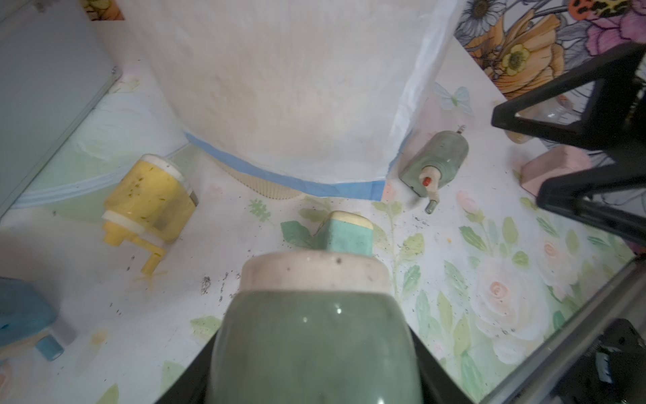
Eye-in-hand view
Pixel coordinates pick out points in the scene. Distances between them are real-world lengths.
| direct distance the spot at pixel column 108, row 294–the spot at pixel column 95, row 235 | 0.069 m |
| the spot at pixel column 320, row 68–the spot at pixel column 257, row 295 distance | 0.113 m |
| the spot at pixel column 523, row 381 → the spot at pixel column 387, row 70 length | 0.423 m |
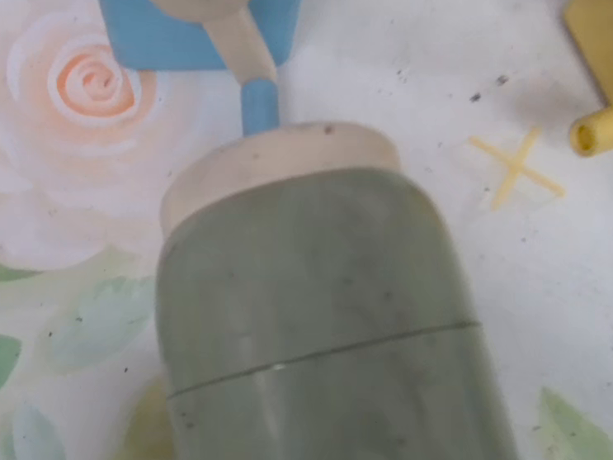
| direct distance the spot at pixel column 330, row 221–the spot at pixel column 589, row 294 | 0.129 m |
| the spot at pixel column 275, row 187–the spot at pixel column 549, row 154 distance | 0.139 m |
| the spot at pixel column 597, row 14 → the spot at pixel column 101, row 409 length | 0.196 m |
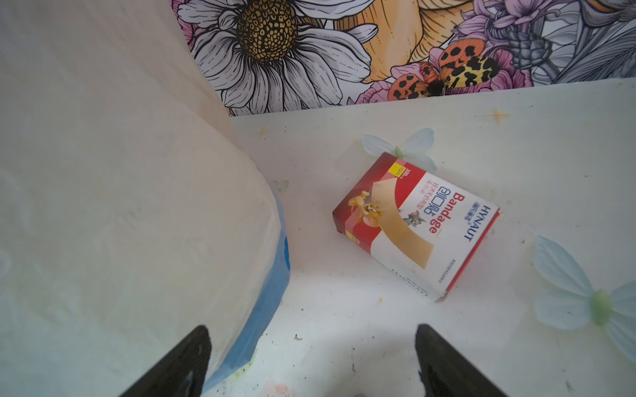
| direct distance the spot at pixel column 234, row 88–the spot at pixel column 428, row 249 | 0.413 m |
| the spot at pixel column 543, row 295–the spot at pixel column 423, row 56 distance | 0.312 m |
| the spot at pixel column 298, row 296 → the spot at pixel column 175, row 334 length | 0.173 m |
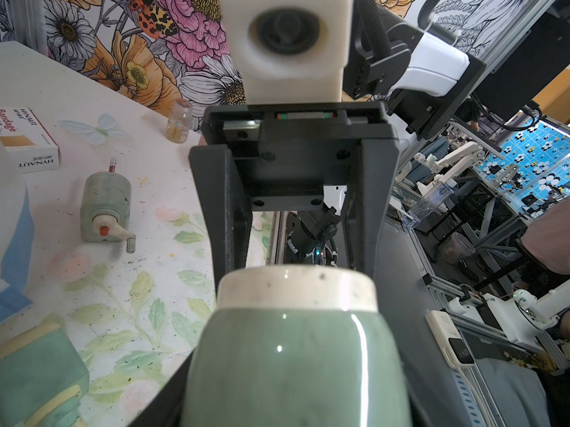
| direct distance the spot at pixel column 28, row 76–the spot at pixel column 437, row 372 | 1.100 m |
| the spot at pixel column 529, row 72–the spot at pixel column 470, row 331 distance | 0.708 m |
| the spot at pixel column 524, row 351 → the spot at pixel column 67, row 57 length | 1.583 m |
